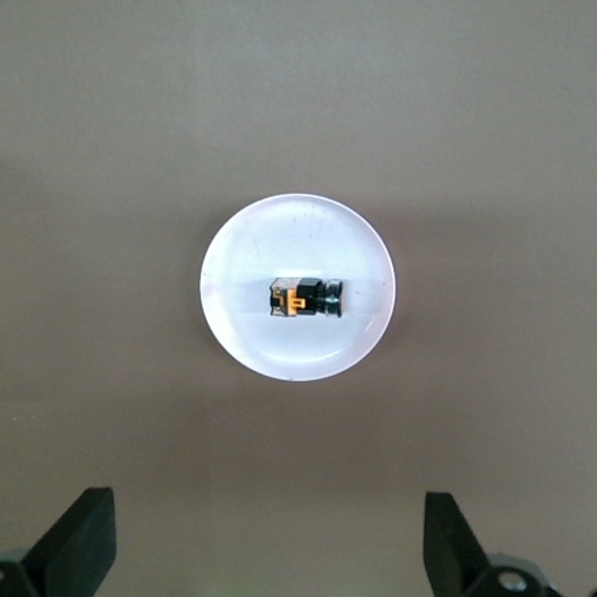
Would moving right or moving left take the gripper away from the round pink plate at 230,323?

right

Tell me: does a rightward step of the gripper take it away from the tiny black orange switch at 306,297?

no

